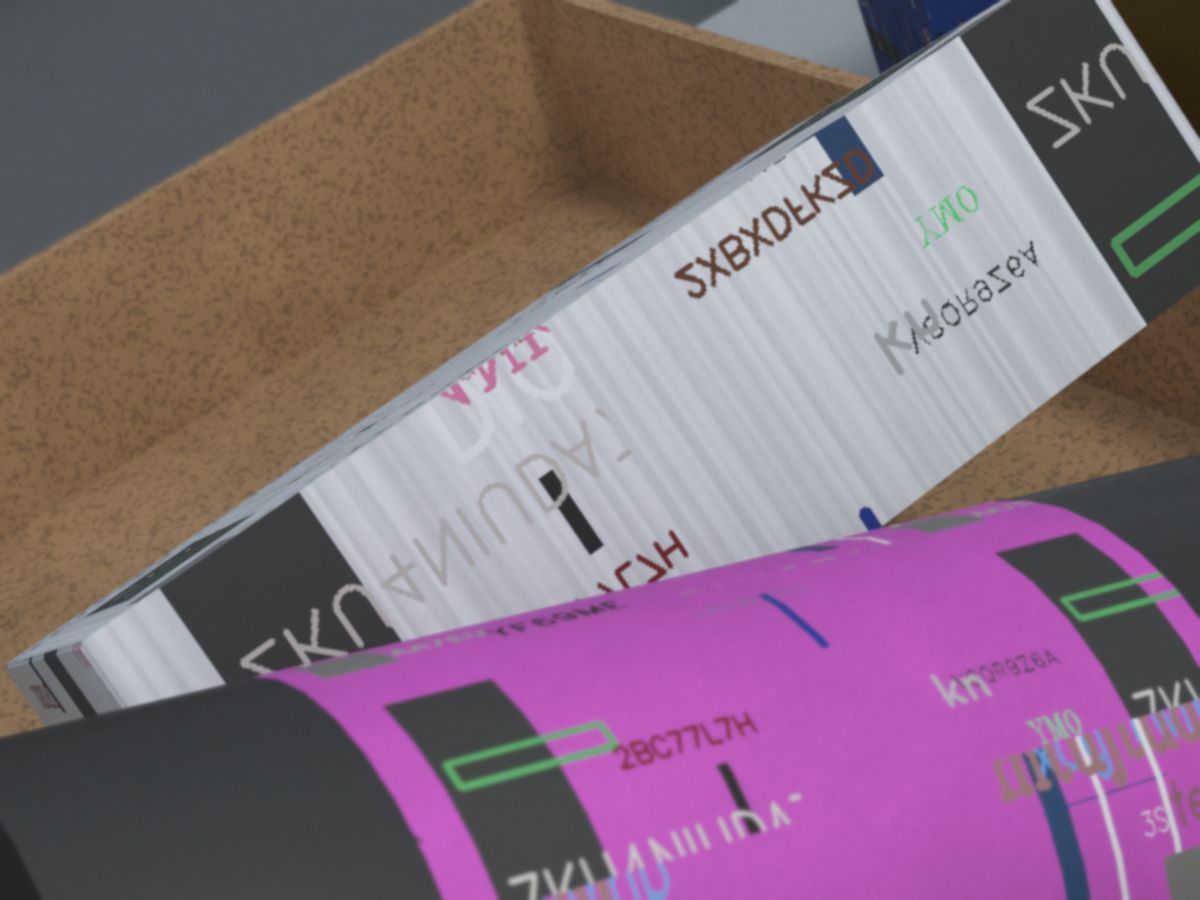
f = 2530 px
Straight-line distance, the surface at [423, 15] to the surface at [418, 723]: 315.5 centimetres.
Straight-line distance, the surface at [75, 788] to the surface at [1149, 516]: 15.4 centimetres.
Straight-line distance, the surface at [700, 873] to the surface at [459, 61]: 55.3 centimetres.
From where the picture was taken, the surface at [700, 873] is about 28.1 centimetres away.
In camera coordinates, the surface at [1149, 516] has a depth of 34.5 centimetres.
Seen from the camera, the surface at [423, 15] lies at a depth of 337.2 centimetres.
